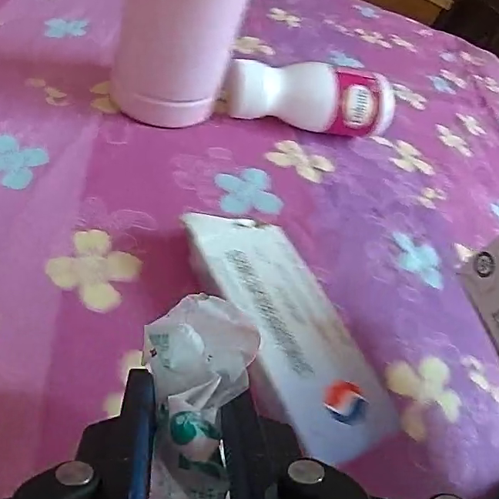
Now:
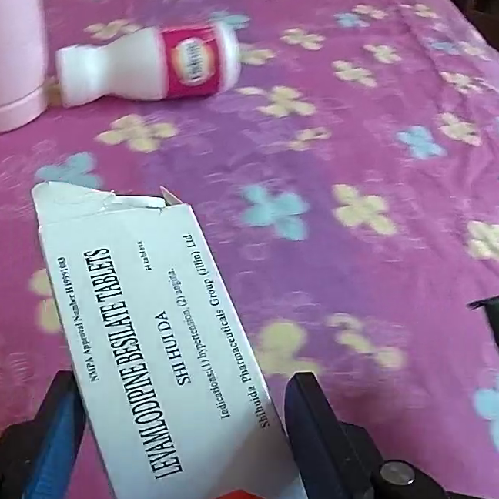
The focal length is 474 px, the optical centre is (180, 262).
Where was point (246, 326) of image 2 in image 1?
[409, 358]
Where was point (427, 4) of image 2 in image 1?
[495, 78]
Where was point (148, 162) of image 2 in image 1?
[316, 192]
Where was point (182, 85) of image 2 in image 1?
[343, 125]
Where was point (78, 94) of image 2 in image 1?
[251, 109]
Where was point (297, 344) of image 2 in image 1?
[444, 378]
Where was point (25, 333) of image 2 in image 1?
hidden
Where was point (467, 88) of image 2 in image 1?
out of view
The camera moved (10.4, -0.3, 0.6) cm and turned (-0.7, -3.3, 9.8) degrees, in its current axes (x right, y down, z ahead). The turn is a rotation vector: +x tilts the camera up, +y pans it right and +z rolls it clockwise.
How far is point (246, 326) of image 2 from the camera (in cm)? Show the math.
Same point in image 1: (409, 358)
Lens distortion: too large to triangulate
Depth by eye ≈ 19.8 cm
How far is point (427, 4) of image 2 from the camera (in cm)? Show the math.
Same point in image 1: (495, 78)
Lens distortion: too large to triangulate
Depth by eye ≈ 50.9 cm
